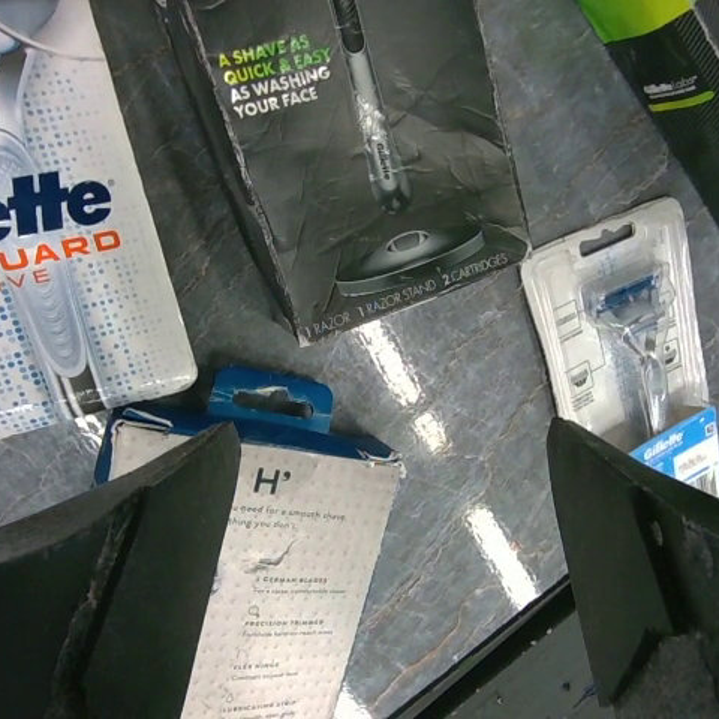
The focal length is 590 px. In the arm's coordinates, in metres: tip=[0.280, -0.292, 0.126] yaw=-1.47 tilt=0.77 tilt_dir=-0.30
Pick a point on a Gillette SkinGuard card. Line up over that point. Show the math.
Gillette SkinGuard card: pixel (45, 313)
Spot straight below the gripper: (298, 359)
Offset right in the picture ≈ -0.091 m
Offset up in the picture ≈ 0.026 m
Picture right, in the arm's axes = (cos(yaw), sin(yaw)) = (cos(-1.47), sin(-1.47)) = (0.101, -0.995)
Picture up, in the arm's axes = (-sin(yaw), cos(yaw)) = (0.995, 0.101)
Move = offset right × picture right + offset up × picture up = -0.091 × (0.101, -0.995) + 0.026 × (0.995, 0.101) = (0.017, 0.093) m
New position = tip + move = (0.280, -0.292) + (0.017, 0.093) = (0.297, -0.199) m
Distance to move = √(0.017² + 0.093²) = 0.095 m
Lined up to begin with (within 0.02 m)? 0.095 ≥ 0.02, so no
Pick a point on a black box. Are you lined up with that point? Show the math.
Black box: pixel (351, 113)
Spot straight below the gripper: (298, 359)
Offset right in the picture ≈ 0.009 m
Offset up in the picture ≈ 0.092 m
Picture right, in the arm's axes = (cos(yaw), sin(yaw)) = (cos(-1.47), sin(-1.47)) = (0.101, -0.995)
Picture up, in the arm's axes = (-sin(yaw), cos(yaw)) = (0.995, 0.101)
Move = offset right × picture right + offset up × picture up = 0.009 × (0.101, -0.995) + 0.092 × (0.995, 0.101) = (0.092, 0.000) m
New position = tip + move = (0.280, -0.292) + (0.092, 0.000) = (0.372, -0.292) m
Distance to move = √(0.092² + 0.000²) = 0.092 m
Lined up (within 0.02 m)? 0.092 ≥ 0.02, so no
